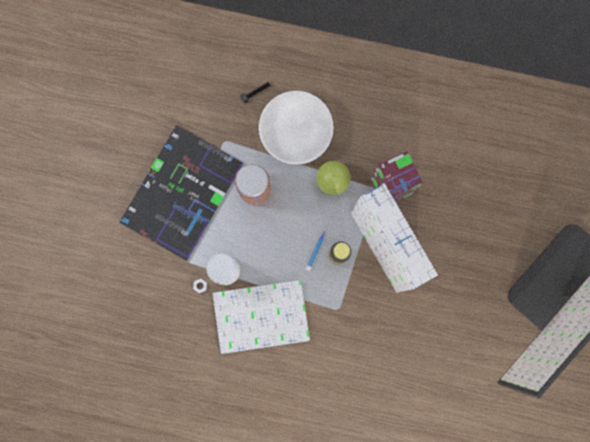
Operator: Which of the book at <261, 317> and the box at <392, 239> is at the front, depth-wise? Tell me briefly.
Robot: That's the box.
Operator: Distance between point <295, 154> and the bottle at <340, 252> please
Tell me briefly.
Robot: ~0.27m
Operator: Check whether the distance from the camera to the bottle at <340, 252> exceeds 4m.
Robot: No
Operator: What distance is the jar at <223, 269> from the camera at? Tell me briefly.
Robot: Estimated at 2.03m.
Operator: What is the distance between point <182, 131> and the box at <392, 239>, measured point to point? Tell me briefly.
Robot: Looks like 0.57m.
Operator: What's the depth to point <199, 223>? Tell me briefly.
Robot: That's 2.15m.
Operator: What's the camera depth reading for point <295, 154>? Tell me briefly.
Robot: 2.16m or so.
